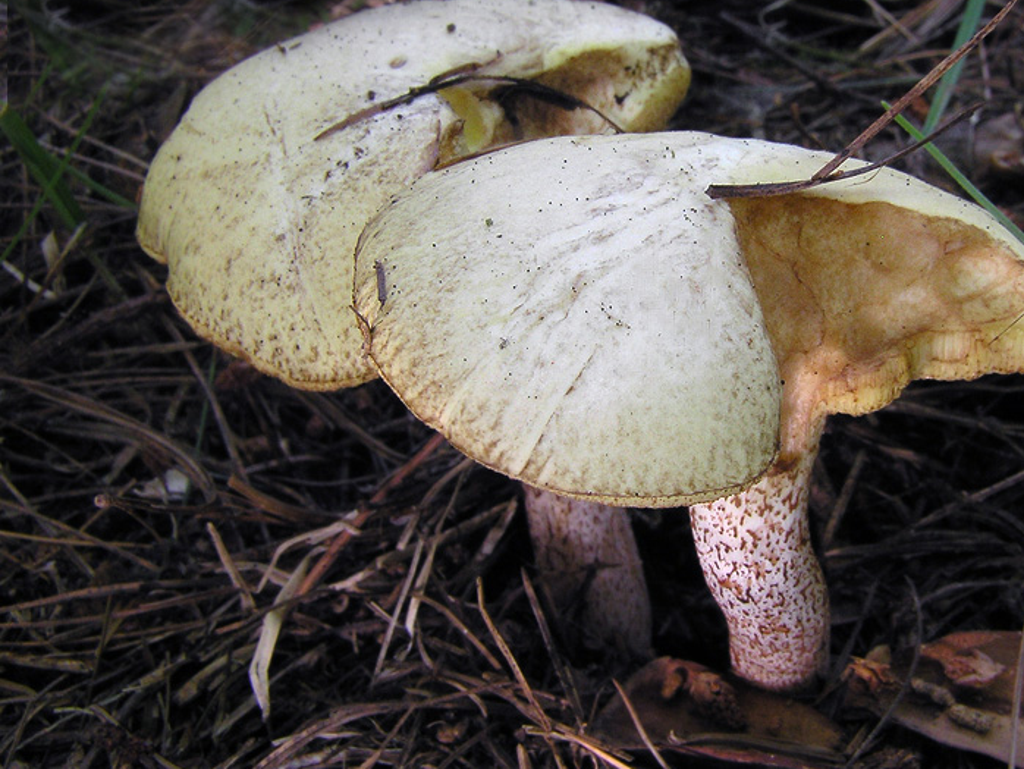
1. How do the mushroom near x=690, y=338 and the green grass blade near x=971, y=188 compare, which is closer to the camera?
The mushroom, I think.
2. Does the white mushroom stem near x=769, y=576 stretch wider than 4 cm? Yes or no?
no
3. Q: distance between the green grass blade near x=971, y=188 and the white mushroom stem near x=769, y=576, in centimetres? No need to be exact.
It comes to 7 cm.
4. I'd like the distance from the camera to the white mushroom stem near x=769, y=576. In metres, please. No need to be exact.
The white mushroom stem near x=769, y=576 sits about 0.15 m away.
